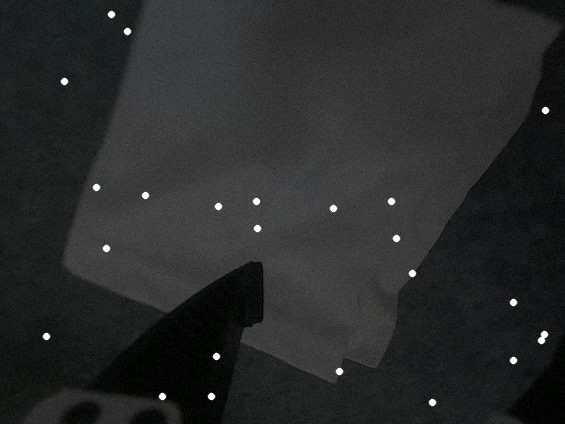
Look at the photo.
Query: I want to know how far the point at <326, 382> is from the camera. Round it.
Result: ~0.22 m
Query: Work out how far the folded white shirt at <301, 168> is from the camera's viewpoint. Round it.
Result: ~0.19 m
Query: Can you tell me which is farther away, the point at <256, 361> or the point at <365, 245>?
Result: the point at <256, 361>
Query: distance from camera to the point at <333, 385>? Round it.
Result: ~0.22 m
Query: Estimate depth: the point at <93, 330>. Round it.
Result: ~0.23 m
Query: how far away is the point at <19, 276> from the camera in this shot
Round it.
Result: ~0.23 m
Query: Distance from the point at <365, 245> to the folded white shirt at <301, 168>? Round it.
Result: ~0.05 m
